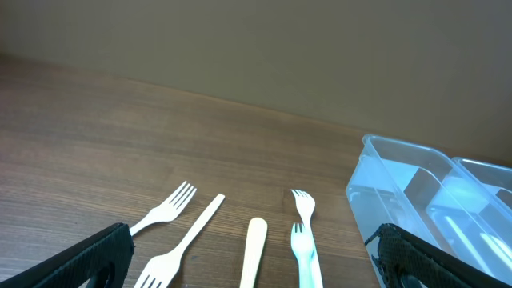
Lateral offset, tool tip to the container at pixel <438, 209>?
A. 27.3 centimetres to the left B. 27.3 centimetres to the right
B

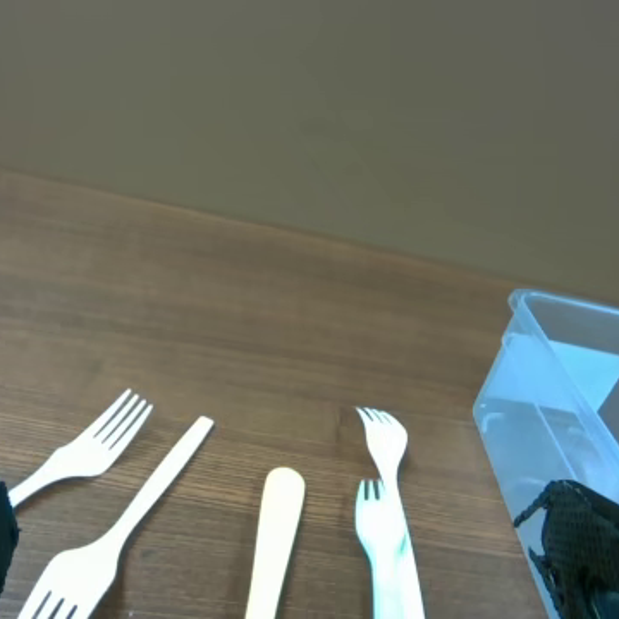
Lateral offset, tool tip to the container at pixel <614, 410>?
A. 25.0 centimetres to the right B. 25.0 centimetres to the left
A

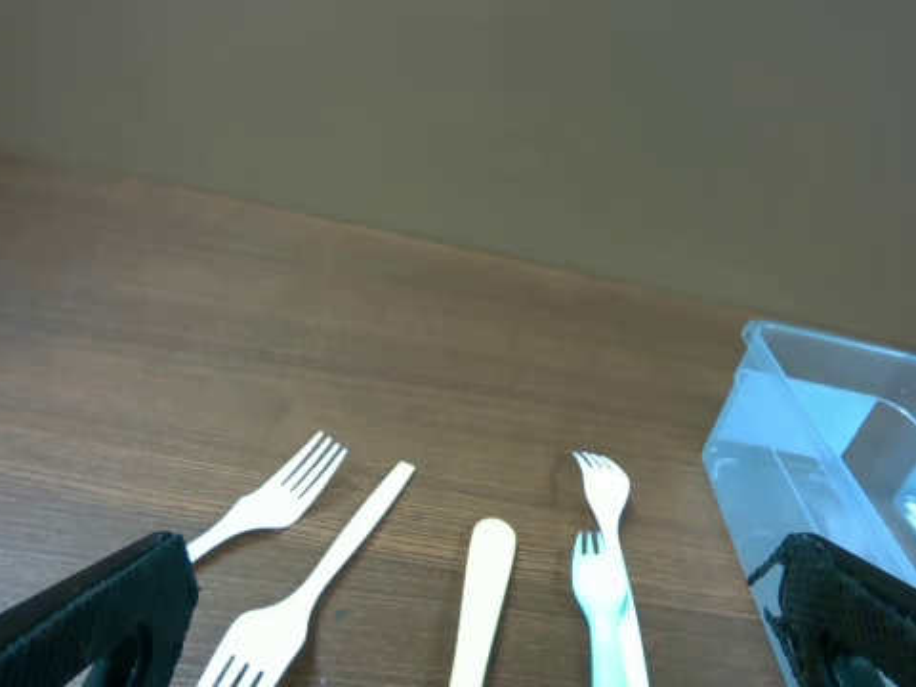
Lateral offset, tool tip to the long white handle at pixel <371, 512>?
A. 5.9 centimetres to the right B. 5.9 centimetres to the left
B

